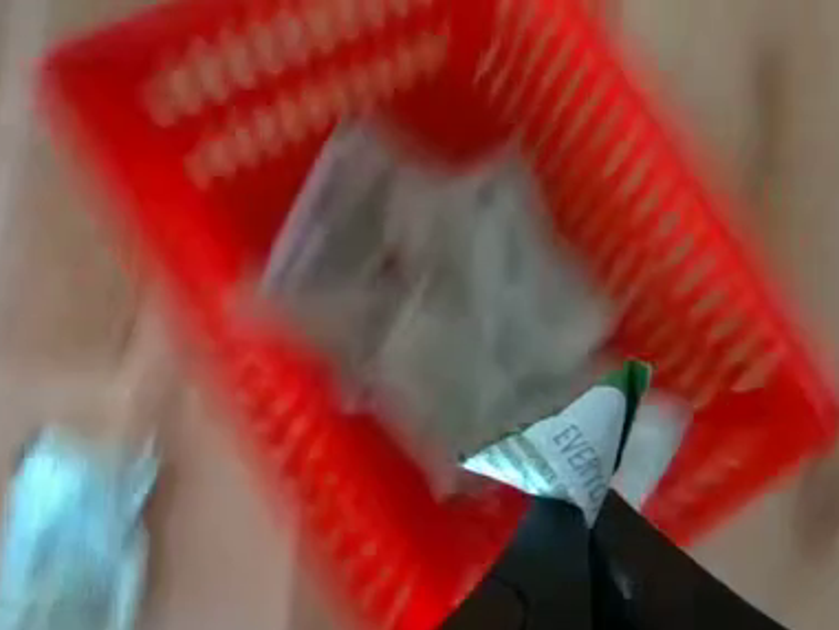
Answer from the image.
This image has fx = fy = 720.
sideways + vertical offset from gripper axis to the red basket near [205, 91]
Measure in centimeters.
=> left 8.5 centimeters, up 6.8 centimeters
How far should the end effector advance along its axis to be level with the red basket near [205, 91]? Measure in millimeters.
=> 85 millimeters
